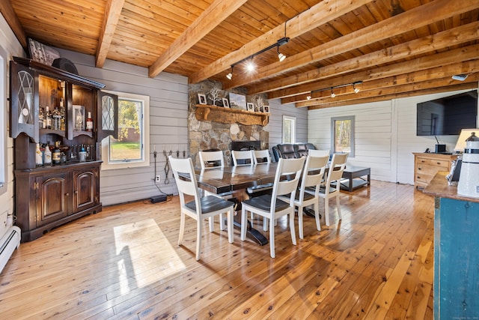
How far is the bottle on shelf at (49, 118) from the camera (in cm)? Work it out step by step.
Opposite edges: (47, 105), (49, 129)
Real size ~ 30.8 cm
Size in the image = sqrt((49 - 47)**2 + (129 - 105)**2) = 24 px
Focal length ~ 220 px
Depth = focal length * real size / size in the image = 220 * 30.8 / 24 = 282.3 cm
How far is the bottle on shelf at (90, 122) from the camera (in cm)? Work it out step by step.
Opposite edges: (89, 111), (89, 131)
Real size ~ 30.4 cm
Size in the image = 131 - 111 = 20 px
Depth = focal length * real size / size in the image = 220 * 30.4 / 20 = 334.4 cm
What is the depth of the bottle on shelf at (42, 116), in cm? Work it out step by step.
Opposite edges: (40, 105), (41, 128)
Real size ~ 29.4 cm
Size in the image = sqrt((41 - 40)**2 + (128 - 105)**2) = 23 px
Depth = focal length * real size / size in the image = 220 * 29.4 / 23 = 281.2 cm
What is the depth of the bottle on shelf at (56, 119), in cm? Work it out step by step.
Opposite edges: (55, 106), (57, 129)
Real size ~ 31.8 cm
Size in the image = sqrt((57 - 55)**2 + (129 - 106)**2) = 23 px
Depth = focal length * real size / size in the image = 220 * 31.8 / 23 = 304.2 cm
